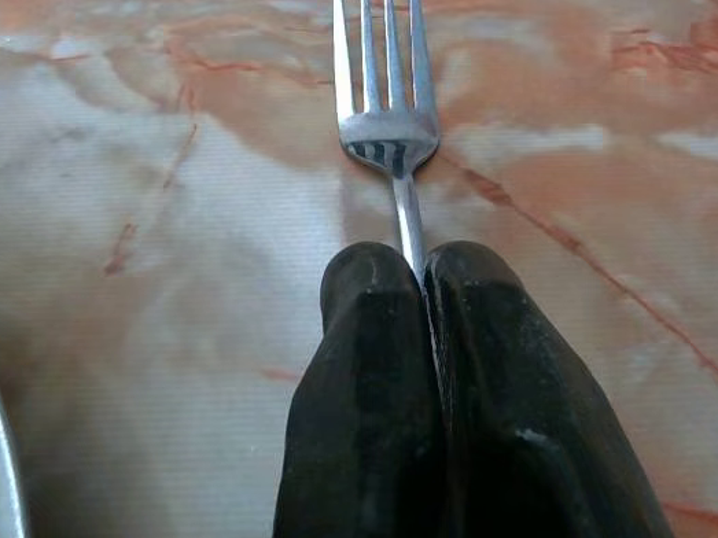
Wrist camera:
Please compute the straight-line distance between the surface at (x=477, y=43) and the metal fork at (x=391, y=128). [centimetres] That's roughly 4.2 cm.
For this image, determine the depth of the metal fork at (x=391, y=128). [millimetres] About 132 mm from the camera.
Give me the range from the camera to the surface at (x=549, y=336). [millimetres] That's 70 mm.
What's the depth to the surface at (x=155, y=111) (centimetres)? Maybe 13.5 cm.
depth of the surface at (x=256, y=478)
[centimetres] Close to 9.0 cm.
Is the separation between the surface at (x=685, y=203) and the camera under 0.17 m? Yep
